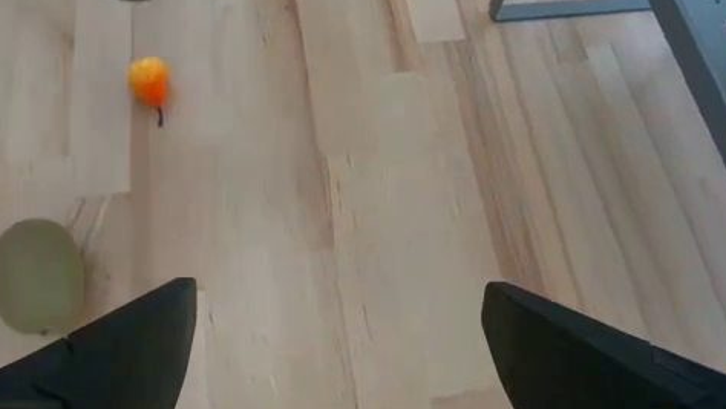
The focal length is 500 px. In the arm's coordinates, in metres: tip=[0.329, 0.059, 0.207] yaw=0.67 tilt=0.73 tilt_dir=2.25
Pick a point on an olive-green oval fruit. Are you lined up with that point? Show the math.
Olive-green oval fruit: pixel (39, 268)
Spot straight below the gripper: (320, 370)
Error right in the picture ~ -0.168 m
Error up in the picture ~ 0.053 m
Picture right, in the arm's axes = (cos(yaw), sin(yaw)) = (cos(0.67), sin(0.67)) = (0.784, 0.621)
Picture up, in the arm's axes = (-sin(yaw), cos(yaw)) = (-0.621, 0.784)
Move = error right * picture right + error up * picture up = -0.168 * (0.784, 0.621) + 0.053 * (-0.621, 0.784) = (-0.165, -0.063) m
New position = tip + move = (0.329, 0.059) + (-0.165, -0.063) = (0.164, -0.004) m
Distance to move = sqrt((-0.165)**2 + (-0.063)**2) = 0.177 m
Lined up (within 0.02 m)? 0.177 >= 0.02, so no
